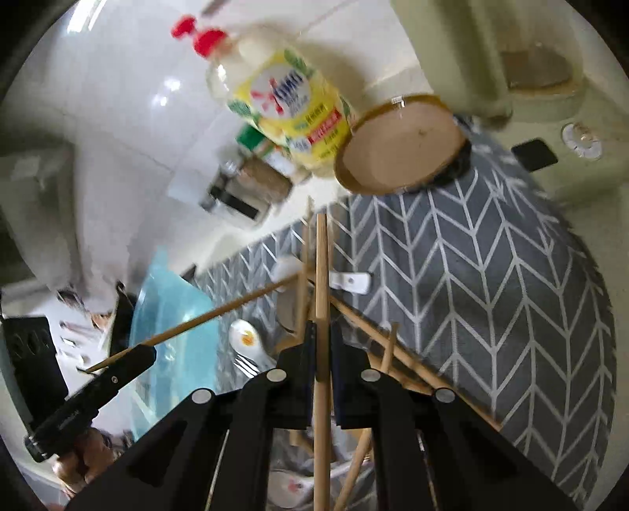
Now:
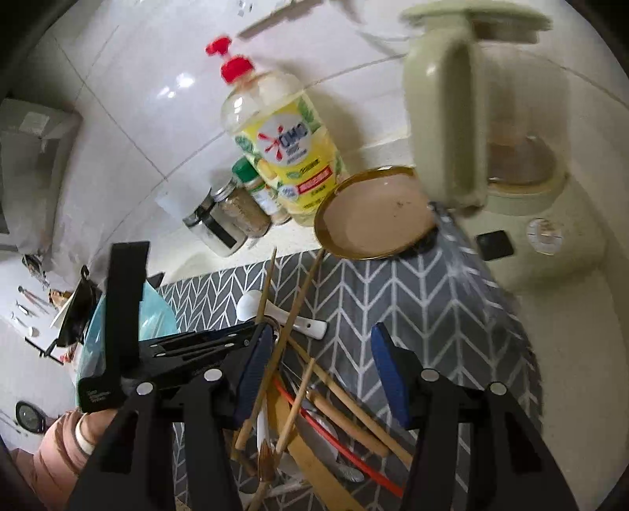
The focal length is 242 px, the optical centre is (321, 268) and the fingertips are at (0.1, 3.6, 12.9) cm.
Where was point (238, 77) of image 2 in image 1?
[213, 47]
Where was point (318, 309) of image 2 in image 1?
[358, 260]
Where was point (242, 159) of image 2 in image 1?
[244, 127]
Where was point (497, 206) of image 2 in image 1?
[525, 115]
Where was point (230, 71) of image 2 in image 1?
[203, 44]
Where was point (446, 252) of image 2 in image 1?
[484, 169]
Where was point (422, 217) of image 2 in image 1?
[449, 140]
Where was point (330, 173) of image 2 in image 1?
[338, 116]
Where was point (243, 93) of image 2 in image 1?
[224, 61]
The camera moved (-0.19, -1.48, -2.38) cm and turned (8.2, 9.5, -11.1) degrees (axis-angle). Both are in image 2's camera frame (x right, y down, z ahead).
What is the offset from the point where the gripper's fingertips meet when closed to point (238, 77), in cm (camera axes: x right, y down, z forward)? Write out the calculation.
Same point in image 1: (213, 47)
Lens distortion: too large to triangulate
Depth by eye ≈ 17.9 cm
Right of the camera ≈ -8.5 cm
Down from the camera ≈ -19.5 cm
Offset = (right, down, depth) − fingertips = (-8.5, -19.5, 17.9) − (0.1, 3.6, 12.9) = (-8.6, -23.1, 5.0) cm
Between the fingers? no
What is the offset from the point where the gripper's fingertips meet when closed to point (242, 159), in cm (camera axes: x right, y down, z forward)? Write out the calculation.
Same point in image 1: (244, 127)
Lens distortion: too large to triangulate
Depth by eye ≈ 29.3 cm
Right of the camera ≈ -10.7 cm
Down from the camera ≈ -14.8 cm
Offset = (right, down, depth) − fingertips = (-10.7, -14.8, 29.3) − (0.1, 3.6, 12.9) = (-10.8, -18.4, 16.4) cm
Between the fingers? no
